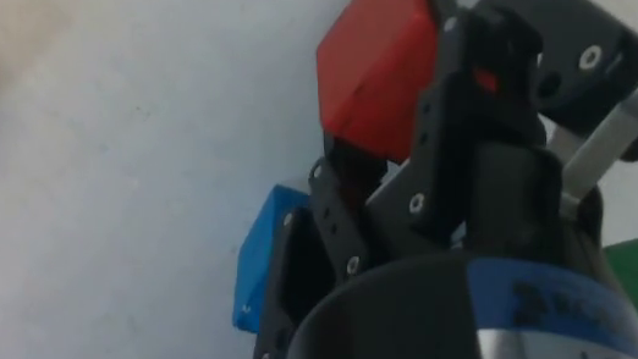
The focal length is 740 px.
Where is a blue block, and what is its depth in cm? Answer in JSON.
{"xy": [247, 315], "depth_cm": 33.0}
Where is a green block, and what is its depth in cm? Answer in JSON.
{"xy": [633, 261], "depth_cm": 36.2}
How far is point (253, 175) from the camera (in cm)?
34.5
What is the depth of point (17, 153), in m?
0.336
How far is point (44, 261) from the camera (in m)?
0.379
